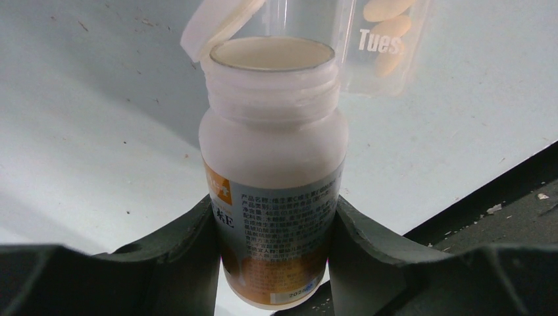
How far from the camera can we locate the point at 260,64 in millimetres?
79

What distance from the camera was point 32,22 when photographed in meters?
0.15

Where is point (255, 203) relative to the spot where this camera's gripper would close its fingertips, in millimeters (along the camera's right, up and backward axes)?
(-6, 6, 64)

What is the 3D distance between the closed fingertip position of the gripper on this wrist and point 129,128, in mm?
108

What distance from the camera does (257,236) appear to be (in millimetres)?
93

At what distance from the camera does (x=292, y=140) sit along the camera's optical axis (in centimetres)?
7.7

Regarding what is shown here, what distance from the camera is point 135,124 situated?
0.18 metres

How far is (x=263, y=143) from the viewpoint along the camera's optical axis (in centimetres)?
7.7

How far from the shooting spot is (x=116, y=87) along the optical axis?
0.543 ft

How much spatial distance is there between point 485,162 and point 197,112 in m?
0.15

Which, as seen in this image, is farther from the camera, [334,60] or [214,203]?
[214,203]

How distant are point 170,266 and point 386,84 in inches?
4.51

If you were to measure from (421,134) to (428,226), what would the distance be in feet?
0.22

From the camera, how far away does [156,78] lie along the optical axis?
0.510ft

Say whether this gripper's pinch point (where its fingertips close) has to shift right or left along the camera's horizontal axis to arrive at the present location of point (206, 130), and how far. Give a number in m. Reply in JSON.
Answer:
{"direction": "left", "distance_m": 0.021}

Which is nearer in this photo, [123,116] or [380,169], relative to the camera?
[380,169]

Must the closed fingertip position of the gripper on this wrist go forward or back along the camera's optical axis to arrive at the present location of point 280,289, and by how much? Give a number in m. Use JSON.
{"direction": "back", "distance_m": 0.041}

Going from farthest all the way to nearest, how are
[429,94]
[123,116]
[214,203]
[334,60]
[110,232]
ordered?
[110,232] → [123,116] → [429,94] → [214,203] → [334,60]

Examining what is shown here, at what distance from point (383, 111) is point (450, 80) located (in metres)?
0.03

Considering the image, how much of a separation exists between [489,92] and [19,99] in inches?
10.88

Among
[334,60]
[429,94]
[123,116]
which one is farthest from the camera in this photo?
[123,116]

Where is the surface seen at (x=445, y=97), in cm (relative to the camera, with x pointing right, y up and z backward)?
(7.4, 2.7, -12.6)

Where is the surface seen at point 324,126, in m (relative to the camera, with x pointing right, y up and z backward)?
(0.012, 0.009, -0.081)

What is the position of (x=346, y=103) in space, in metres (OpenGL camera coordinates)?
(0.032, 0.027, -0.139)

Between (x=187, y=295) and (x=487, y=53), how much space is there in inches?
5.44

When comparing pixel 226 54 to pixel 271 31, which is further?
pixel 271 31

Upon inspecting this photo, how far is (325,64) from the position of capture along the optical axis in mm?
73
